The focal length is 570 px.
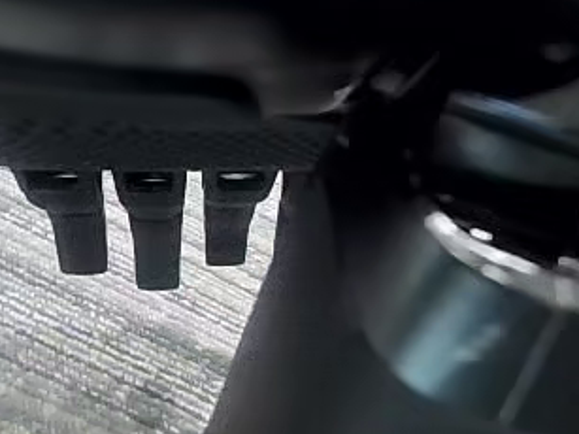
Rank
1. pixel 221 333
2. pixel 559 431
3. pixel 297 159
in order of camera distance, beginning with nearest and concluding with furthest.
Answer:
pixel 559 431 < pixel 297 159 < pixel 221 333

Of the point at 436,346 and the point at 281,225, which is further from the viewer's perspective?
the point at 281,225

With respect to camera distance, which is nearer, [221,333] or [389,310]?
[389,310]

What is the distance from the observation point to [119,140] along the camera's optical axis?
0.250ft

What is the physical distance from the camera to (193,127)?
73 mm

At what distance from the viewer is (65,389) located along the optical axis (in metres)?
0.197

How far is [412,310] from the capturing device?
5.8 centimetres

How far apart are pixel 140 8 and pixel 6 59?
0.049 ft

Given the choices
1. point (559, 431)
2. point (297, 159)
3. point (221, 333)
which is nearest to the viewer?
point (559, 431)

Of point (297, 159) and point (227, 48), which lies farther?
point (297, 159)

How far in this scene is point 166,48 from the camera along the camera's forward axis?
5.6 cm

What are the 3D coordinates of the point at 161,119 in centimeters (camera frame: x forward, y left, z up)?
(6.9, 1.6, 1.2)

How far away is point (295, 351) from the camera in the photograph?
6.9 centimetres

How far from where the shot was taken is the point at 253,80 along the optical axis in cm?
6.2

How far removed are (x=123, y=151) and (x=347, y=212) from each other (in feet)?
0.115

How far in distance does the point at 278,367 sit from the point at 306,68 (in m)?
0.036

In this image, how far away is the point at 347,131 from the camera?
7.4 centimetres

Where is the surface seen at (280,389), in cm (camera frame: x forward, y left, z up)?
(7.0, 0.1, -2.1)

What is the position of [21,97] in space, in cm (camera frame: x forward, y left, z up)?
(6.0, 2.9, 1.3)

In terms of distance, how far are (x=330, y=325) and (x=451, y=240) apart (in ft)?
0.053

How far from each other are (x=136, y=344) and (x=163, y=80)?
0.184m

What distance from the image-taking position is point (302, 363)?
6.7cm

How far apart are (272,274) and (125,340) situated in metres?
0.158
